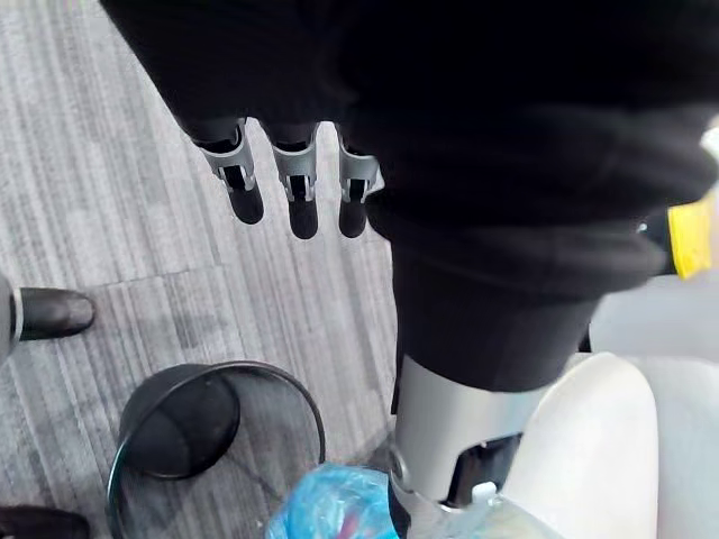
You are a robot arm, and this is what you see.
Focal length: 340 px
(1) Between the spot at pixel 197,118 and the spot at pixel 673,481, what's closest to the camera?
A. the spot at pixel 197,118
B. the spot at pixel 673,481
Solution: A.
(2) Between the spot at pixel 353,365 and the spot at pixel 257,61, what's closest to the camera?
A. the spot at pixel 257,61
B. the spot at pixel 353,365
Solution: A.
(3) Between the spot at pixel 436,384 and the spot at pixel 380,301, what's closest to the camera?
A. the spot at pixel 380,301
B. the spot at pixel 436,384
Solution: B.
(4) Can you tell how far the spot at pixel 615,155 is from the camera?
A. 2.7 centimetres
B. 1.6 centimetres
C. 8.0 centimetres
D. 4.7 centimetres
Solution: D.
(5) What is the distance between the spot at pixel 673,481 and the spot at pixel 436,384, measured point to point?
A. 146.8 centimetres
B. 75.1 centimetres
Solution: B.
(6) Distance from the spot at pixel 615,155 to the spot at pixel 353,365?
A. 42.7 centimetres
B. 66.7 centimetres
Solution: B.
